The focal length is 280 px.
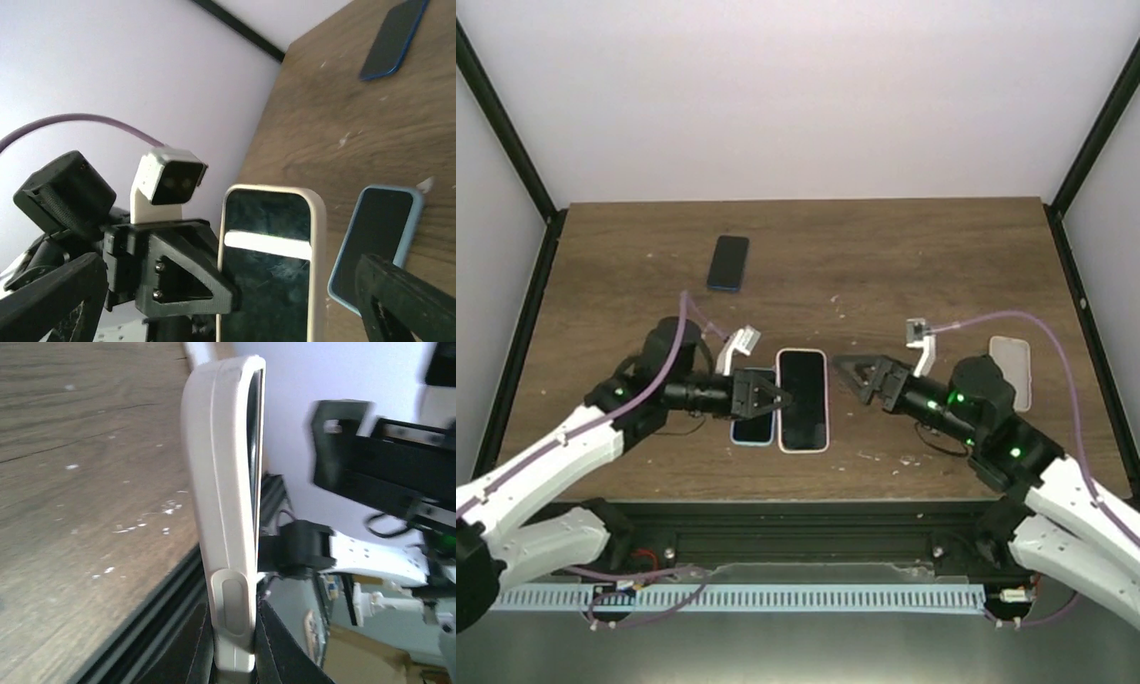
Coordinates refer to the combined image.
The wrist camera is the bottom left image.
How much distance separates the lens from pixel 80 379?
0.277 metres

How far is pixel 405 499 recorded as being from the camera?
0.593ft

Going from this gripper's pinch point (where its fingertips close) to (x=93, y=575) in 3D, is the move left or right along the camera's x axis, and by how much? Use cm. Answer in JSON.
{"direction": "left", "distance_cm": 13.1}

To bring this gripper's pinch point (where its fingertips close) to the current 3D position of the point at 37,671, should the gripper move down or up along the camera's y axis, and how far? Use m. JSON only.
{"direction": "down", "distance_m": 0.086}

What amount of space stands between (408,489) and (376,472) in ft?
0.077

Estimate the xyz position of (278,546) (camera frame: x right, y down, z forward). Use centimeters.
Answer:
(7.7, 4.9, 44.7)

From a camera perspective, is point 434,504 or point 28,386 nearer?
point 434,504

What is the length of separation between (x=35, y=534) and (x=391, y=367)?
660 millimetres

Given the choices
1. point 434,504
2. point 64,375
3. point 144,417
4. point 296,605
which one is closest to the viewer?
point 434,504

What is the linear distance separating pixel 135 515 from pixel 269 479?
0.445 m

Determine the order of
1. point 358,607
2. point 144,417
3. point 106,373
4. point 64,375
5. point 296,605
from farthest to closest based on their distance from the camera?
1. point 358,607
2. point 296,605
3. point 144,417
4. point 106,373
5. point 64,375

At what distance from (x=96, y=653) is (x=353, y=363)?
26.15 inches

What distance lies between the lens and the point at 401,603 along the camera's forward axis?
1241mm

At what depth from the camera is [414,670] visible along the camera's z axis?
2993mm

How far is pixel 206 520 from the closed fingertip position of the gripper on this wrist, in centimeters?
4.6

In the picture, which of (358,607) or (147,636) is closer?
(147,636)

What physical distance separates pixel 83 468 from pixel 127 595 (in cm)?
13.6

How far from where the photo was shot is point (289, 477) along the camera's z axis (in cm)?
73.9

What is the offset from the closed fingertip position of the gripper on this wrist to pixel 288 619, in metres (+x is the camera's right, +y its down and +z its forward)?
(0.136, 0.210, 0.560)

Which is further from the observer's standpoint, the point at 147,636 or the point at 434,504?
the point at 147,636

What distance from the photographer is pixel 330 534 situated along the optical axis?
43.2 cm

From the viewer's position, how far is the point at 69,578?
0.801ft

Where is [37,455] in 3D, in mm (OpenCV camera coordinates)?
(-164, -51, 234)

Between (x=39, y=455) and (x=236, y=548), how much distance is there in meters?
0.243

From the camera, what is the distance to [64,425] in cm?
25.7

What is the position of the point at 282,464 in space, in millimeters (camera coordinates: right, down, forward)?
(135, -132, 732)

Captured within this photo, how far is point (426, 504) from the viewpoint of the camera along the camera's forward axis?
18.0cm
